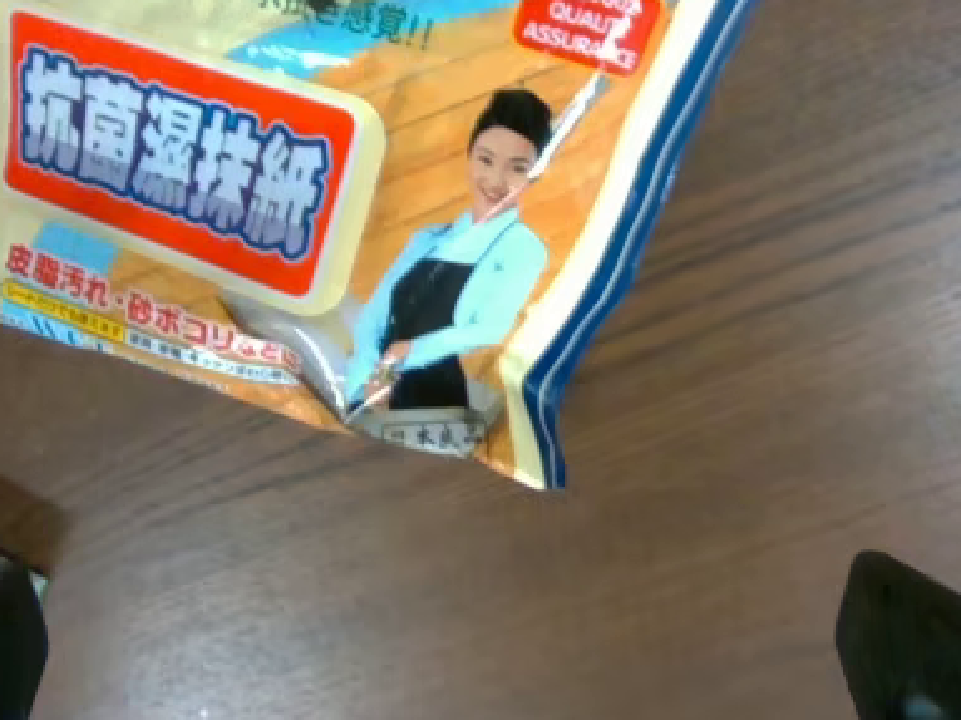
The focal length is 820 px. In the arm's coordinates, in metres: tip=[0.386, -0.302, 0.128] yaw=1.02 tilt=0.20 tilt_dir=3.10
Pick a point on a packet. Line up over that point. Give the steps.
Packet: pixel (252, 129)
Where the gripper would land: (485, 343)
Error right in the picture ≈ -0.052 m
Error up in the picture ≈ 0.049 m
Picture right, in the arm's axes = (cos(yaw), sin(yaw)) = (cos(1.02), sin(1.02)) = (0.523, 0.852)
Picture up, in the arm's axes = (-sin(yaw), cos(yaw)) = (-0.852, 0.523)
Move = error right × picture right + error up × picture up = -0.052 × (0.523, 0.852) + 0.049 × (-0.852, 0.523) = (-0.069, -0.019) m
New position = tip + move = (0.386, -0.302) + (-0.069, -0.019) = (0.317, -0.321) m
Distance to move = √((-0.069)² + (-0.019)²) = 0.072 m
Lined up before moving (within 0.02 m)? 0.072 ≥ 0.02, so no
